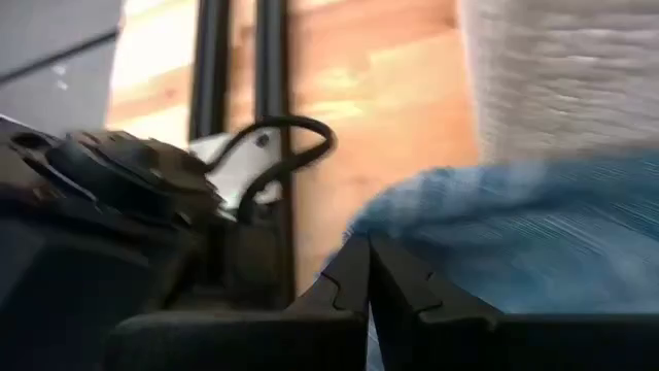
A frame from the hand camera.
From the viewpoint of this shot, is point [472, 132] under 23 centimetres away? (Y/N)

Y

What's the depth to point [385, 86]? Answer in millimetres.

approx. 207 millimetres

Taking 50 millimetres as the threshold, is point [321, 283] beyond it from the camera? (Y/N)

Y

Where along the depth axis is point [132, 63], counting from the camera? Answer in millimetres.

approx. 287 millimetres

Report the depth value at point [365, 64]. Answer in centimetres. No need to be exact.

approx. 22 centimetres

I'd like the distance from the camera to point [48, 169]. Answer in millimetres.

approx. 69 millimetres

